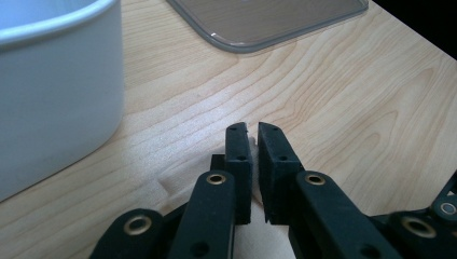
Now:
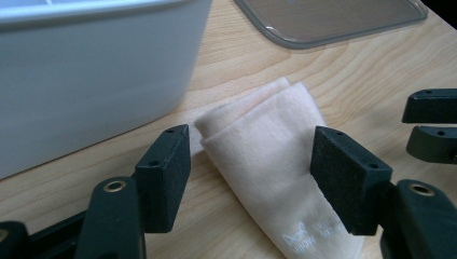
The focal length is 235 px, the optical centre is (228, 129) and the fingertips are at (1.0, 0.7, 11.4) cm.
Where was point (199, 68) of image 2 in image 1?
[139, 87]
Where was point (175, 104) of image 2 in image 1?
[109, 133]
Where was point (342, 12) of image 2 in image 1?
[287, 10]
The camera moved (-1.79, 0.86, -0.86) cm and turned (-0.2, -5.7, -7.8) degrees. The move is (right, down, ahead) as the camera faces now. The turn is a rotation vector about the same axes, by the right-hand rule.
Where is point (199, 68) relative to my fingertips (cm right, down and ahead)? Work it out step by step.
Match in image 1: (139, 87)
Lens distortion: small
Without the rotation = (139, 87) rotated by (0.2, 5.7, 7.8) degrees = (171, 78)
Disparity in x = 171 - 199 = -28 px
Pixels from centre = 171 - 228 = -57 px
Depth = (focal length · move right - pixels from centre · move ahead) / disparity = (235 · (-1.79) - (-57) · (-0.86)) / (-28) = (-420.65 - 49.02) / (-28) = -469.67 / (-28) = 16.8 cm
Right of the camera = (x - centre x) · depth / focal length = (199 - 228) · 16.8 / 235 = -2.1 cm
Down from the camera = (y - centre y) · depth / focal length = (68 - 129) · 16.8 / 235 = -4.4 cm
From the fingertips = (right, down, depth) - fingertips = (-2.1, -4.4, 16.8) - (1.0, 0.7, 11.4) = (-3.1, -5.1, 5.4) cm
Would the fingertips close on that exact spot? no
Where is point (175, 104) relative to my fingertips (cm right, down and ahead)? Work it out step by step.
Match in image 1: (109, 133)
Lens distortion: small
Without the rotation = (109, 133) rotated by (0.2, 5.7, 7.8) degrees = (138, 118)
Disparity in x = 138 - 175 = -37 px
Pixels from centre = 138 - 228 = -90 px
Depth = (focal length · move right - pixels from centre · move ahead) / disparity = (235 · (-1.79) - (-90) · (-0.86)) / (-37) = (-420.65 - 77.4) / (-37) = -498.05 / (-37) = 13.5 cm
Right of the camera = (x - centre x) · depth / focal length = (175 - 228) · 13.5 / 235 = -3.0 cm
Down from the camera = (y - centre y) · depth / focal length = (104 - 129) · 13.5 / 235 = -1.4 cm
From the fingertips = (right, down, depth) - fingertips = (-3.0, -1.4, 13.5) - (1.0, 0.7, 11.4) = (-4.0, -2.1, 2.1) cm
Would the fingertips close on that exact spot? no
